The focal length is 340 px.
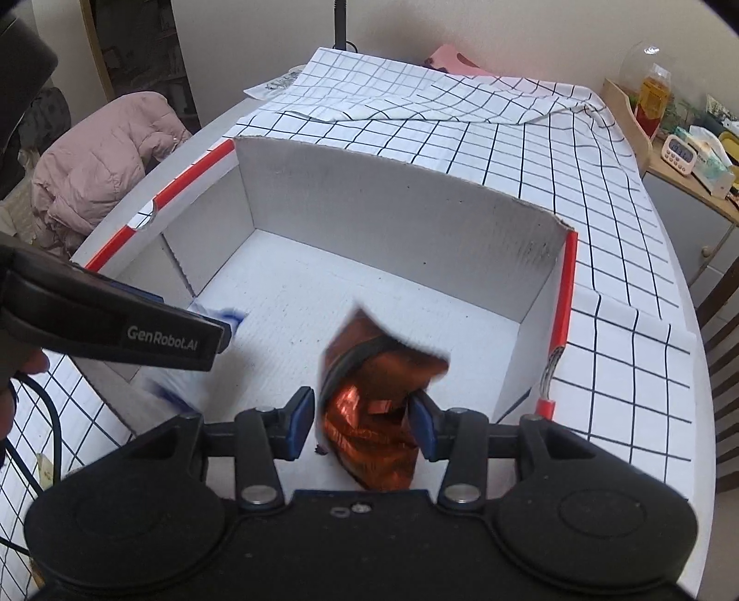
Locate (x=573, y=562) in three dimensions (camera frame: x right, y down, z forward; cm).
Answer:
(3.2, 3.7, 3.5)

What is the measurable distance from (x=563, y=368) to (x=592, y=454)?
20.8 centimetres

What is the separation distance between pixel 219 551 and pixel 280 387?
0.672ft

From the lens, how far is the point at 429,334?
0.867 feet

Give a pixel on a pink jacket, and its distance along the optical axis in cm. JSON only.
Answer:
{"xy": [106, 162], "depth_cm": 63.9}

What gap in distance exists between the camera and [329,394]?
0.132m

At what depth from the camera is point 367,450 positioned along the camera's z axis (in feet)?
0.410

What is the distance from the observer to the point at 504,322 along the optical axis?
268 mm

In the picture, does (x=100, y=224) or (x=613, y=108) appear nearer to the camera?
(x=100, y=224)

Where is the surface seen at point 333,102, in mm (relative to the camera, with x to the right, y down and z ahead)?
(-53, -374, 522)

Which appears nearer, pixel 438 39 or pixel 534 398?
pixel 534 398

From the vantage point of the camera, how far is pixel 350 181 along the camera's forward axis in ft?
0.797

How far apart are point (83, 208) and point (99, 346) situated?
911 mm

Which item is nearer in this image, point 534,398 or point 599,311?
point 534,398

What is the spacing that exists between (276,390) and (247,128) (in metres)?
0.444

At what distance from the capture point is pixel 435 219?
0.770ft

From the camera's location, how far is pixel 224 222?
286 millimetres

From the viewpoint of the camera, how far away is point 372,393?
0.413ft
